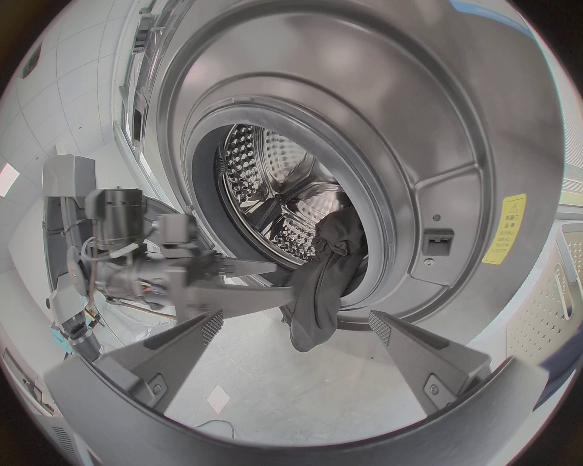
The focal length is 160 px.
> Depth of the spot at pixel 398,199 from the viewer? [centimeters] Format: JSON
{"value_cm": 9.1}
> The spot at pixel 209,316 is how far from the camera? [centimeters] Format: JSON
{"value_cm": 8.2}
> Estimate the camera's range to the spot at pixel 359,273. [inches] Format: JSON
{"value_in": 8.9}
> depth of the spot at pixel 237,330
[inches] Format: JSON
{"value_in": 24.6}
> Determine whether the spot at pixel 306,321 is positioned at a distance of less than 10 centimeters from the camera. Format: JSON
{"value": false}
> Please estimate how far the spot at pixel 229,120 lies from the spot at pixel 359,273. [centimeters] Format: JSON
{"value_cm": 25.1}
